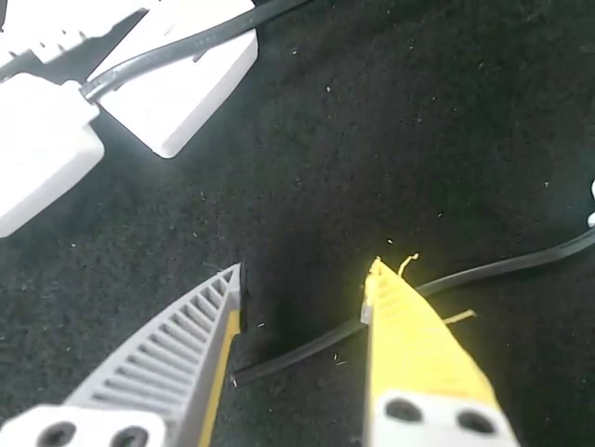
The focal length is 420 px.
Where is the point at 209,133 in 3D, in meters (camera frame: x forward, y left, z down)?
(0.150, 0.027, -0.030)

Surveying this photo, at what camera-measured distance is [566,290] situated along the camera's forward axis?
0.490 ft

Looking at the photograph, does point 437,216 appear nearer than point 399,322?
No

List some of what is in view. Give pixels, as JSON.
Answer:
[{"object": "thin black cable", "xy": [484, 275]}]

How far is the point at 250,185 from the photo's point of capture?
14.9 centimetres

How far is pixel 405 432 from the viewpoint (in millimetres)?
69

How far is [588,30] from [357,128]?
95mm

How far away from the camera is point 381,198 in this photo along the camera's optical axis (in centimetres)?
15.0

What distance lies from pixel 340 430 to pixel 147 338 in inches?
3.31

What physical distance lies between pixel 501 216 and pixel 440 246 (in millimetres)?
25

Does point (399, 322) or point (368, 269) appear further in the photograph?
point (368, 269)

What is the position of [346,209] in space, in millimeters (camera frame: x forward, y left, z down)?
(150, -21, -3)

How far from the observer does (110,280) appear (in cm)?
14.6

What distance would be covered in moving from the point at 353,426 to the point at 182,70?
12.9cm

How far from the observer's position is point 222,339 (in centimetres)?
10.3

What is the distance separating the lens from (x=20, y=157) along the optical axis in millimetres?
123

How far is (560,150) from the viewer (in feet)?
0.502

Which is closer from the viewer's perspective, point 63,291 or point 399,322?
point 399,322
